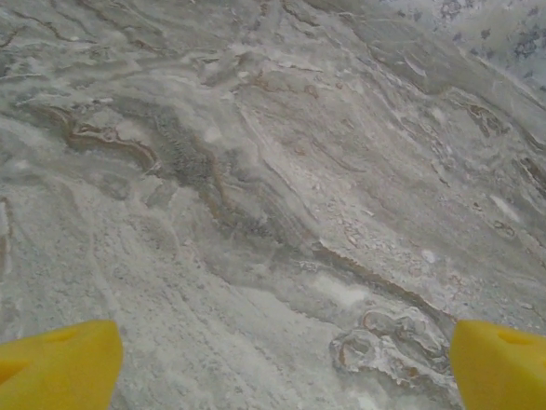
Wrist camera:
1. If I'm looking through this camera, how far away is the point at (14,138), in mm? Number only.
210
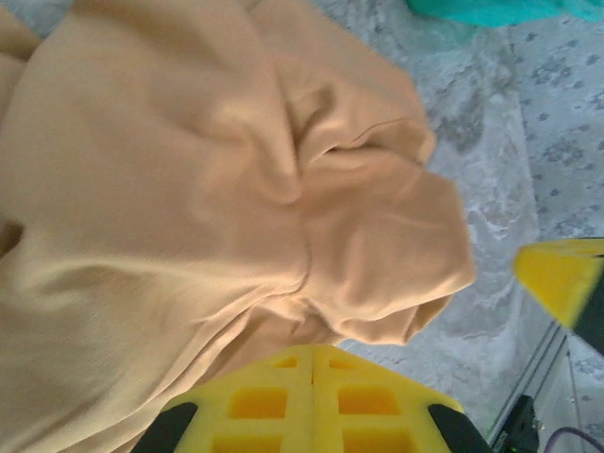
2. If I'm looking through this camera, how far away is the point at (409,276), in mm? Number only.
143
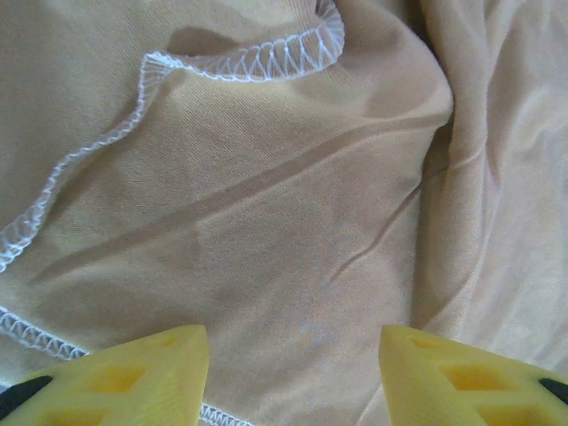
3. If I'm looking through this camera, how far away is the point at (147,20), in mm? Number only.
80
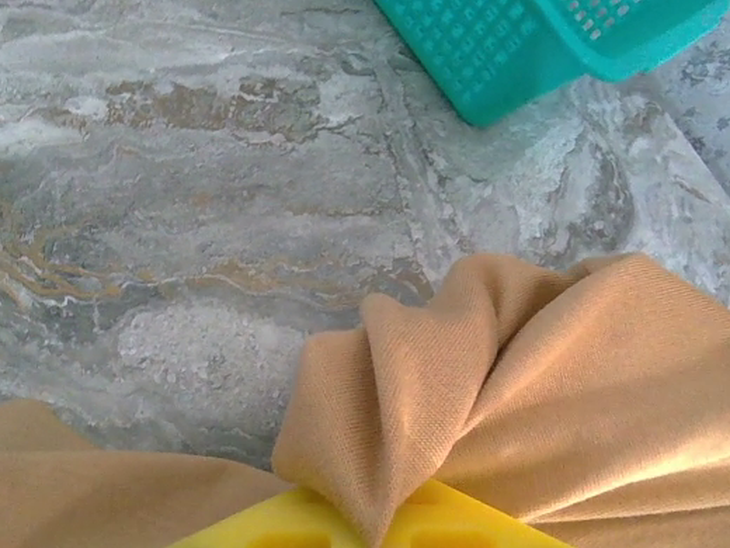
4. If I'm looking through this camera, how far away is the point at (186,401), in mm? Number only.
226
